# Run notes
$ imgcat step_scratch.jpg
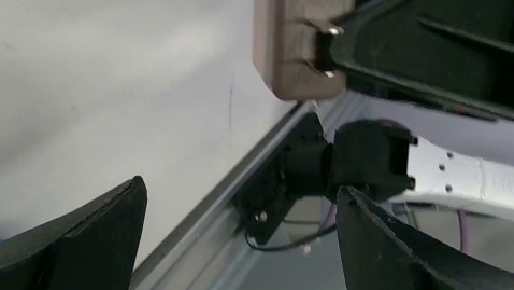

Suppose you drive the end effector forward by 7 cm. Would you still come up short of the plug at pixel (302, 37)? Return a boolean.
false

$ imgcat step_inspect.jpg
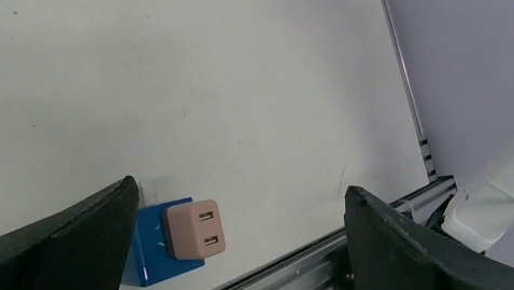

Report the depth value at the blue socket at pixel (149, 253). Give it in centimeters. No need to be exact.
~32 cm

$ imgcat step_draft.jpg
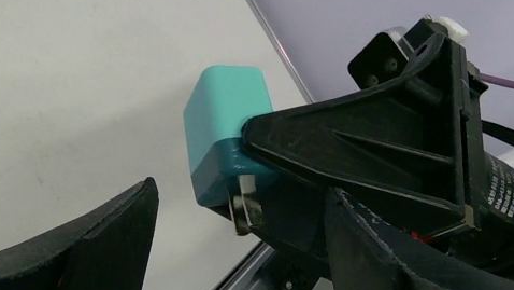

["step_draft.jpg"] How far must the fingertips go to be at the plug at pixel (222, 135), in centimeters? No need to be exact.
~2 cm

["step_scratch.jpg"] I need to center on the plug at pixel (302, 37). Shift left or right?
right

